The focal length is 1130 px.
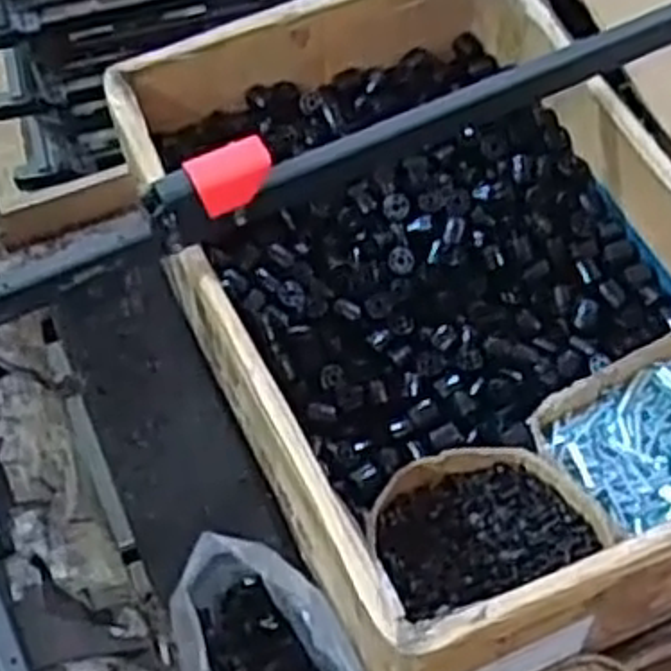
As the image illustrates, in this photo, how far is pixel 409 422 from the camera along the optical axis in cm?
84.1

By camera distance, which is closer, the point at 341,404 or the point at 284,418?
the point at 284,418

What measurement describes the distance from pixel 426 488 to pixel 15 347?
0.989 feet

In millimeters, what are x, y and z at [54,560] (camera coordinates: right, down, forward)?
(-164, 132, 652)

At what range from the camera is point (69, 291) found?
2.418ft

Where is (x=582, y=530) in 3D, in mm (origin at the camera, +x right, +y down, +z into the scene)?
(170, 134, 770)

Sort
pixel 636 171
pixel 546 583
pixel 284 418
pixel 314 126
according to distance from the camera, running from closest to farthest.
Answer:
1. pixel 546 583
2. pixel 284 418
3. pixel 636 171
4. pixel 314 126

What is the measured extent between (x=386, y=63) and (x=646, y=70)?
22.2 centimetres

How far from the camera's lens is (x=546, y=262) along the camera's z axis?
2.948 feet

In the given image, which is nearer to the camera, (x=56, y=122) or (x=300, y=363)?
(x=300, y=363)

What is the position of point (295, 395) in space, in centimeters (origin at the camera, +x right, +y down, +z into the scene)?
(-3.0, 4.6, 84.9)

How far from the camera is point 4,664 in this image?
577 mm

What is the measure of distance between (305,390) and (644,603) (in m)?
0.290

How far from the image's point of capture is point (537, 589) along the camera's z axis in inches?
25.14

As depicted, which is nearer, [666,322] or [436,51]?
[666,322]

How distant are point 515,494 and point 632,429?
0.111 metres

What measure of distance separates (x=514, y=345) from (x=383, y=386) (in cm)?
11.1

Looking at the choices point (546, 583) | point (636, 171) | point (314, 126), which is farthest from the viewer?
point (314, 126)

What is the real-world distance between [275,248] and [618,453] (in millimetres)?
313

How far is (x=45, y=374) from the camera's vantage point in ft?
2.415

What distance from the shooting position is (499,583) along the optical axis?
75.9 centimetres

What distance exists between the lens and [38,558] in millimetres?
647

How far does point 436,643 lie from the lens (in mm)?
626
